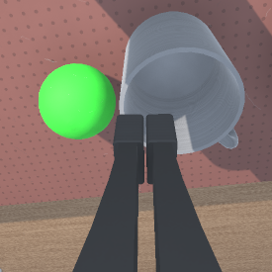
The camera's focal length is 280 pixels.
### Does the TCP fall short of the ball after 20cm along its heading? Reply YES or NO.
NO

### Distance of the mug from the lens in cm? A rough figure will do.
27

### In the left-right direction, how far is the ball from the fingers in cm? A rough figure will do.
5 to the left

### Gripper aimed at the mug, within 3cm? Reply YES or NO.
NO

